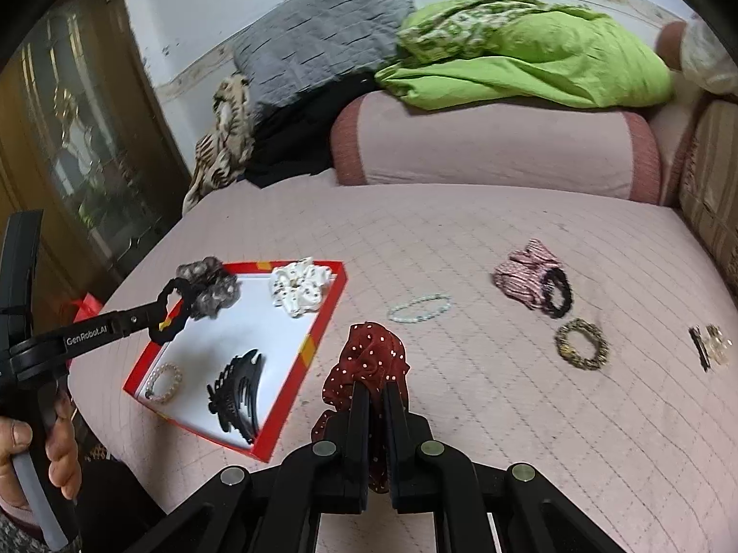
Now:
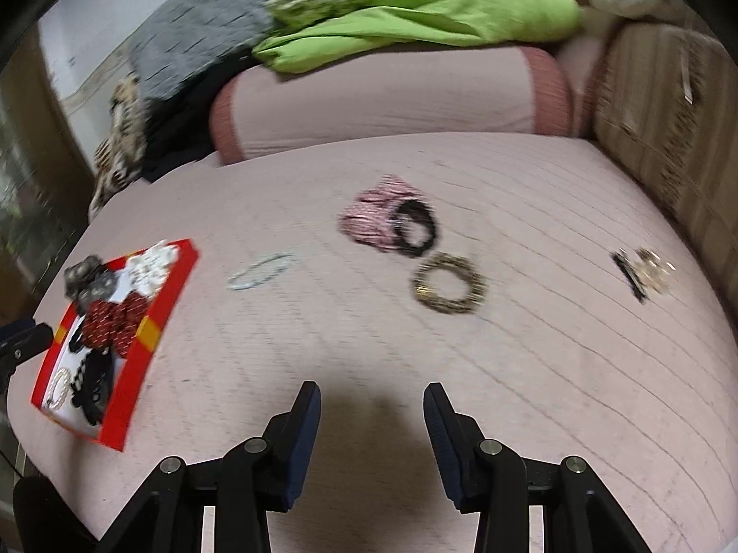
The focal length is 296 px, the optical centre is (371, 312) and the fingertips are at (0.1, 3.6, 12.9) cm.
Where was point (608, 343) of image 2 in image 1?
[681, 401]
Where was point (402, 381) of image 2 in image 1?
[552, 419]
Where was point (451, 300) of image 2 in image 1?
[585, 358]
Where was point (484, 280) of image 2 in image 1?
[606, 344]
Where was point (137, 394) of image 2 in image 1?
[290, 408]
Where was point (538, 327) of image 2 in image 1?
[638, 385]
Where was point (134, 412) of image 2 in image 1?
[285, 426]
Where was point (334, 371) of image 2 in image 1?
[502, 407]
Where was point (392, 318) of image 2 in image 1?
[542, 367]
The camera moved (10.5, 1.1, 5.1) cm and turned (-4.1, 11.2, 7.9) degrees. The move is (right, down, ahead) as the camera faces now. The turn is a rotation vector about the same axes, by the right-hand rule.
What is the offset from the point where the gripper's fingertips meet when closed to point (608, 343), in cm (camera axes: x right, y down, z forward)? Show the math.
Same point in image 1: (681, 401)
Lens distortion: too large to triangulate
Depth: about 17.7 cm
Right of the camera: about 18.7 cm
Down from the camera: about 2.5 cm
Offset = (right, down, depth) - fingertips = (18.7, 2.5, 17.7) - (0.1, 3.6, 12.9) = (18.6, -1.1, 4.8) cm
If I closed now, would that point be between the fingertips? no
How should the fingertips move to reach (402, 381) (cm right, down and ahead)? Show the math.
Same point in image 1: (552, 419)
Lens distortion: too large to triangulate
Depth: about 19.9 cm
Right of the camera: about 2.1 cm
Down from the camera: about 4.8 cm
Offset = (right, down, depth) - fingertips = (2.1, 4.8, 19.9) - (0.1, 3.6, 12.9) = (2.0, 1.2, 7.0) cm
If I closed now, would that point be between the fingertips? no
